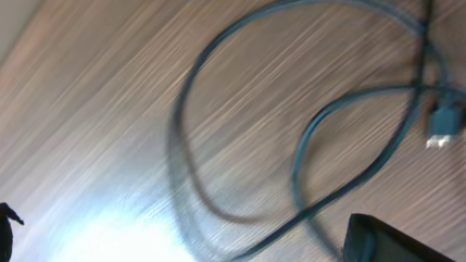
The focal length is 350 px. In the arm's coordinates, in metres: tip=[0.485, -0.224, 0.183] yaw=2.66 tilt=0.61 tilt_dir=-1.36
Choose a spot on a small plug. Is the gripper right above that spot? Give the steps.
Small plug: pixel (445, 114)
Going straight down, the gripper lands at: (285, 154)
Offset right in the picture ≈ 0.101 m
Offset up in the picture ≈ 0.031 m
Picture right, in the arm's axes = (cos(yaw), sin(yaw)) = (cos(2.66), sin(2.66)) = (-0.886, 0.463)
Picture up, in the arm's axes = (-sin(yaw), cos(yaw)) = (-0.463, -0.886)
Move = offset right × picture right + offset up × picture up = 0.101 × (-0.886, 0.463) + 0.031 × (-0.463, -0.886) = (-0.104, 0.019) m
Target = tip + move = (0.485, -0.224) + (-0.104, 0.019) = (0.381, -0.205) m
Distance to move = √((-0.104)² + 0.019²) = 0.106 m
Lined up (within 0.02 m)? 0.106 ≥ 0.02, so no
